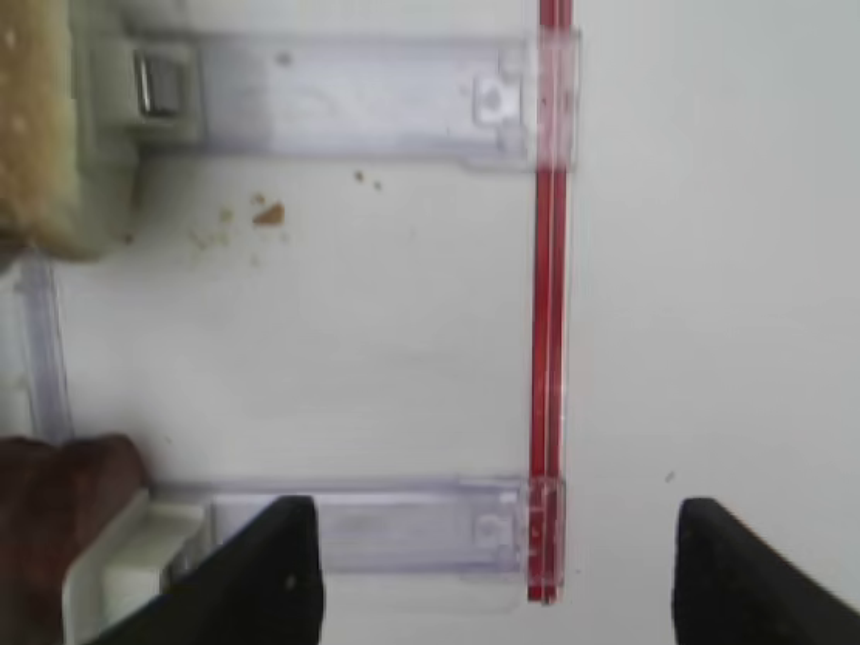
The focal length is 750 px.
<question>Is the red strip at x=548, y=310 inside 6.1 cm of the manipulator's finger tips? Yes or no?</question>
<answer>no</answer>
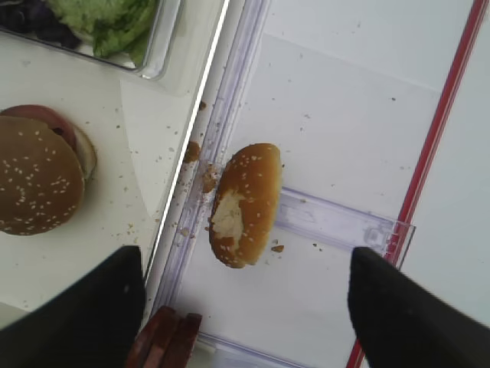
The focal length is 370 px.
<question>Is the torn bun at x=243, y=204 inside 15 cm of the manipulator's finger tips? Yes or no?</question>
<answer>yes</answer>
